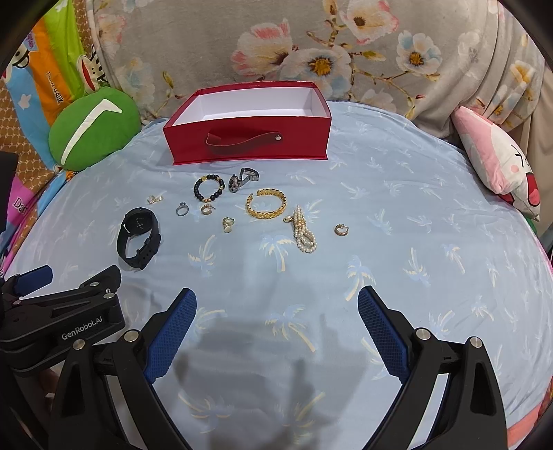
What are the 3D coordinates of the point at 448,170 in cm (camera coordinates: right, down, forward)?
(45.5, -16.8, 42.2)

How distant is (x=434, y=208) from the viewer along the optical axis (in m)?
0.312

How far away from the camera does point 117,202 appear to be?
0.326 m

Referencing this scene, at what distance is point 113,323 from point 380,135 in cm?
62.8

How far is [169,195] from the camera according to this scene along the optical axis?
0.331 m

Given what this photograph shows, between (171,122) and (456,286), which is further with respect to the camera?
(171,122)

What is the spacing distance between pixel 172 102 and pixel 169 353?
762 mm

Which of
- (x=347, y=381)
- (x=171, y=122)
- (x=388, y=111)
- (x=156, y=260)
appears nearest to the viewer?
(x=347, y=381)

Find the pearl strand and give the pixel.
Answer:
(303, 233)

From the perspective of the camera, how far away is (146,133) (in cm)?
54.5

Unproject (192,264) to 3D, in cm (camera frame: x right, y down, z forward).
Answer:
(-10.1, 3.8, 23.8)

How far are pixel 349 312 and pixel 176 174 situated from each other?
36.9 cm

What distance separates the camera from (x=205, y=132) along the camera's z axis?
0.354 m

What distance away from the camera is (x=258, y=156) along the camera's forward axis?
1.328 feet

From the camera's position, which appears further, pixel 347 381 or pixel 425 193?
pixel 425 193

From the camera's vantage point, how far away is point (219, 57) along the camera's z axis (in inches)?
17.80

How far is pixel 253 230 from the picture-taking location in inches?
10.83

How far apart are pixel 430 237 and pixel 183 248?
0.351 meters
